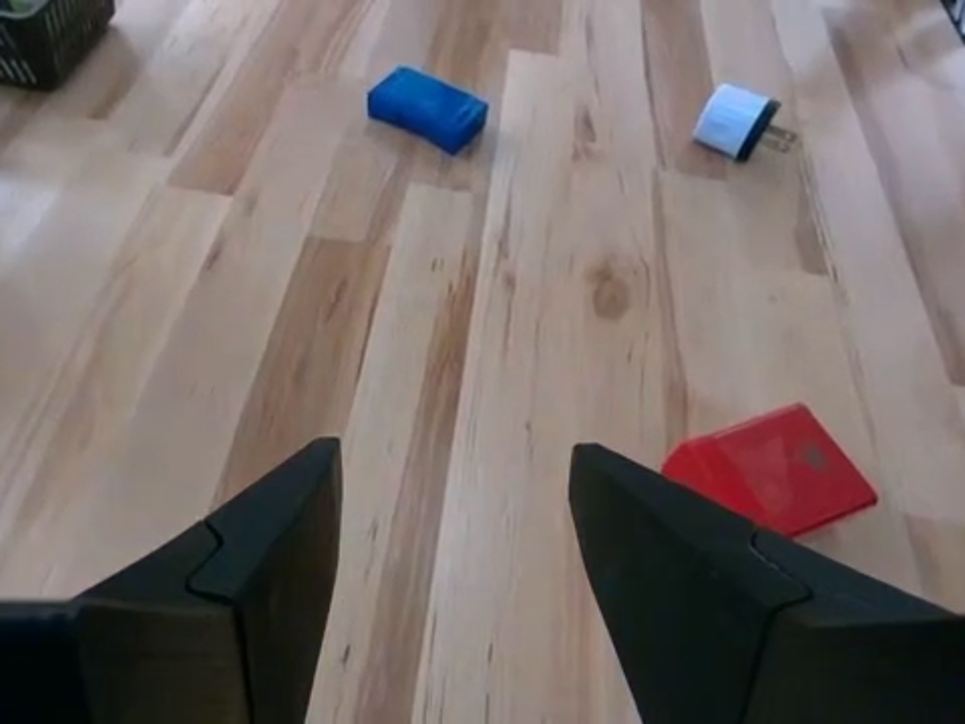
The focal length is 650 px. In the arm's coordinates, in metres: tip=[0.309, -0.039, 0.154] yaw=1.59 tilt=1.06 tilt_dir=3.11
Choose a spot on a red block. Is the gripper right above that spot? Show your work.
Red block: at (775, 467)
Spot straight below the gripper: (393, 696)
Gap right in the picture: about 0.136 m
Gap up in the picture: about 0.068 m
Picture right, in the arm's axes = (cos(yaw), sin(yaw)) = (cos(1.59), sin(1.59)) = (-0.019, 1.000)
Picture up, in the arm's axes = (-sin(yaw), cos(yaw)) = (-1.000, -0.019)
Move = gap right * picture right + gap up * picture up = 0.136 * (-0.019, 1.000) + 0.068 * (-1.000, -0.019) = (-0.071, 0.135) m
Goal = tip + move = (0.309, -0.039) + (-0.071, 0.135) = (0.238, 0.096) m
Distance to move = sqrt((-0.071)^2 + 0.135^2) = 0.153 m
Lined up (within 0.02 m)? 0.153 >= 0.02, so no
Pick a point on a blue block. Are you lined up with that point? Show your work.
Blue block: at (429, 105)
Spot straight below the gripper: (393, 696)
Gap right in the picture: about 0.015 m
Gap up in the picture: about 0.291 m
Picture right, in the arm's axes = (cos(yaw), sin(yaw)) = (cos(1.59), sin(1.59)) = (-0.019, 1.000)
Picture up, in the arm's axes = (-sin(yaw), cos(yaw)) = (-1.000, -0.019)
Move = gap right * picture right + gap up * picture up = 0.015 * (-0.019, 1.000) + 0.291 * (-1.000, -0.019) = (-0.291, 0.009) m
Goal = tip + move = (0.309, -0.039) + (-0.291, 0.009) = (0.018, -0.030) m
Distance to move = sqrt((-0.291)^2 + 0.009^2) = 0.291 m
Lined up (within 0.02 m)? 0.291 >= 0.02, so no
